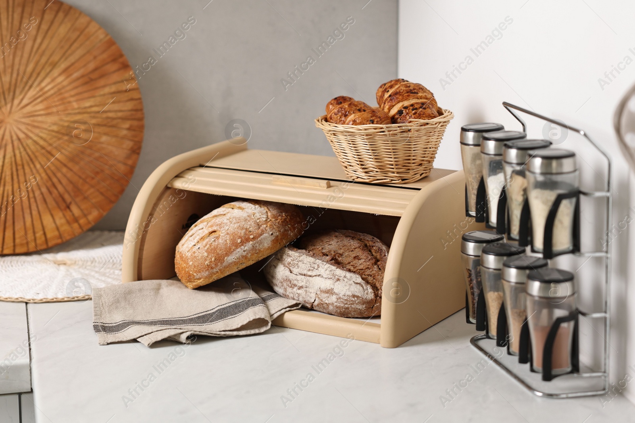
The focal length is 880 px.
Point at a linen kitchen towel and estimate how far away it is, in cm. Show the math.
Pixel: (184, 311)
Edges: (93, 314), (298, 305)
Size in pixels = √((298 − 93)² + (314 − 305)²) = 205 px
Real size ≈ 25.3 cm
Distance = focal length × real size ÷ size in pixels = 880 × 25.3 ÷ 205 = 108.6 cm
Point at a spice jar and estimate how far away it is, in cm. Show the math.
Pixel: (545, 193)
Edges: (551, 257), (552, 148)
Size in pixels = √((552 − 551)² + (257 − 148)²) = 109 px
Real size ≈ 10.7 cm
Distance = focal length × real size ÷ size in pixels = 880 × 10.7 ÷ 109 = 86.4 cm
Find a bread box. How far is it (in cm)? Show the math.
Pixel: (331, 207)
Edges: (140, 191), (460, 263)
Size in pixels = √((460 − 140)² + (263 − 191)²) = 328 px
Real size ≈ 40.7 cm
Distance = focal length × real size ÷ size in pixels = 880 × 40.7 ÷ 328 = 109.2 cm
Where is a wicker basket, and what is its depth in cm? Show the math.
Pixel: (387, 148)
Edges: (333, 150), (437, 147)
Size in pixels = √((437 − 333)² + (150 − 147)²) = 104 px
Real size ≈ 12.6 cm
Distance = focal length × real size ÷ size in pixels = 880 × 12.6 ÷ 104 = 106.6 cm
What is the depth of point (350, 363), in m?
0.982
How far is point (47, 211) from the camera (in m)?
1.388
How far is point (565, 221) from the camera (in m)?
0.863
